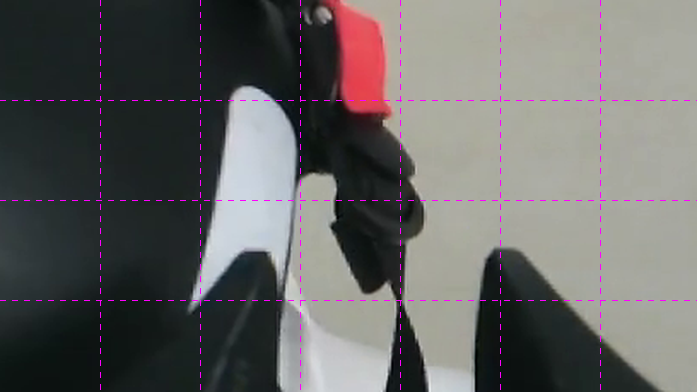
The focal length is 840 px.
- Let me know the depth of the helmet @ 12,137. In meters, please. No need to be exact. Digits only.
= 0.12
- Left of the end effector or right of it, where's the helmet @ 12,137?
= left
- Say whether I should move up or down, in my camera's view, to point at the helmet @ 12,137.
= up
